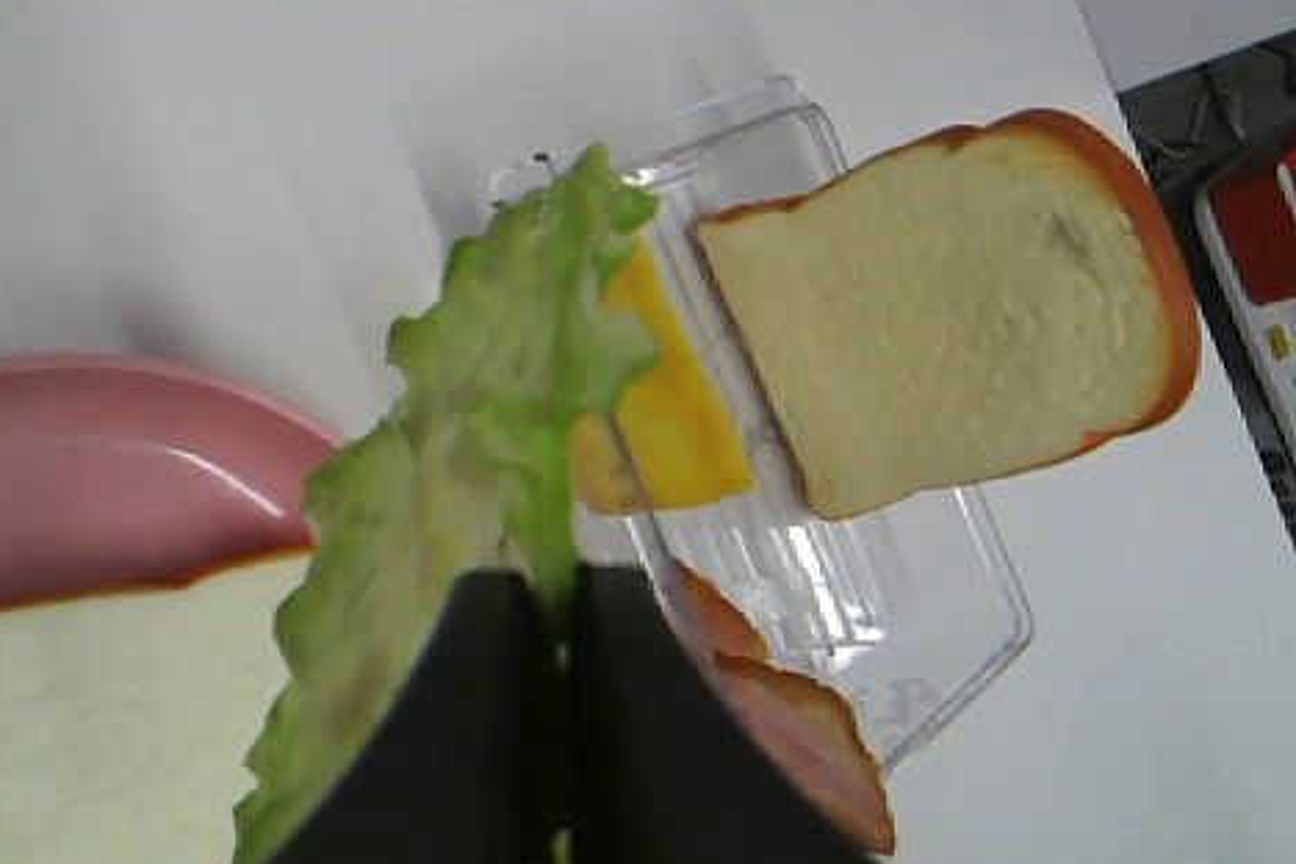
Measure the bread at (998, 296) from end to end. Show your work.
Actual size ≈ 13.2 cm
Opposite edges: (761, 383), (1170, 234)
Size in pixels = √((1170 − 761)² + (383 − 234)²) = 435 px
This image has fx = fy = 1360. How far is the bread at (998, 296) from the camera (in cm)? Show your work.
Distance from the camera = focal length × actual size / size in pixels = 1360 × 13.2 / 435 = 41.3 cm
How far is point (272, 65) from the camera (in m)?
0.373
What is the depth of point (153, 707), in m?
0.285
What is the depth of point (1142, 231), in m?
0.365
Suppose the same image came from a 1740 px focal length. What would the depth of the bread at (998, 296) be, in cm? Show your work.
Distance from the camera = focal length × actual size / size in pixels = 1740 × 13.2 / 435 = 52.8 cm
